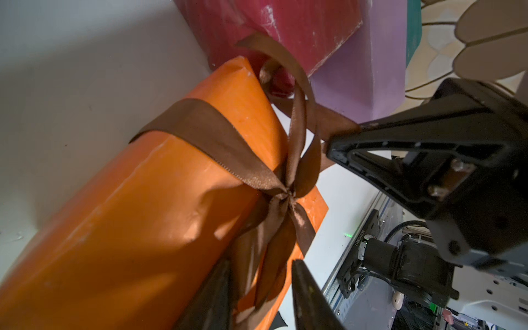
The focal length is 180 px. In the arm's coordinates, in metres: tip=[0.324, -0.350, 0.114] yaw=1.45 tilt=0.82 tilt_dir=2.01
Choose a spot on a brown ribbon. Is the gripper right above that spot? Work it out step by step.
Brown ribbon: at (277, 183)
Spot straight below the gripper: (261, 267)
Gap right in the picture ≈ 0.014 m
Gap up in the picture ≈ 0.039 m
Picture right, in the arm's axes = (cos(yaw), sin(yaw)) = (cos(1.45), sin(1.45)) = (0.121, 0.993)
Picture up, in the arm's axes = (-sin(yaw), cos(yaw)) = (-0.993, 0.121)
Move = gap right × picture right + gap up × picture up = 0.014 × (0.121, 0.993) + 0.039 × (-0.993, 0.121) = (-0.037, 0.019) m
Target = tip + move = (0.324, -0.350) + (-0.037, 0.019) = (0.287, -0.331) m
Distance to move = √((-0.037)² + 0.019²) = 0.042 m
Lined up (within 0.02 m)? 0.042 ≥ 0.02, so no
